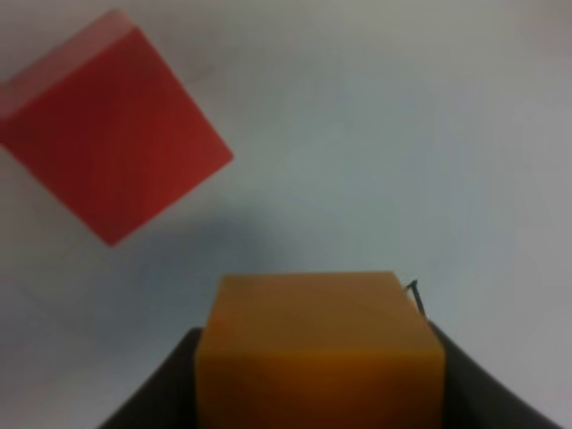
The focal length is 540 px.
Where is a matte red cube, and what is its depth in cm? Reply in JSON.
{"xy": [112, 134], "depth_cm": 12.4}
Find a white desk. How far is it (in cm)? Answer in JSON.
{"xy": [402, 134], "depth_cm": 20.3}
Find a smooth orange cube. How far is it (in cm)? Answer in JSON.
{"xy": [317, 326], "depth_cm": 10.0}
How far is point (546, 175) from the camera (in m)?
0.241
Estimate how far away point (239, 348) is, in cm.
9.1
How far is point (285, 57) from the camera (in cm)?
17.3
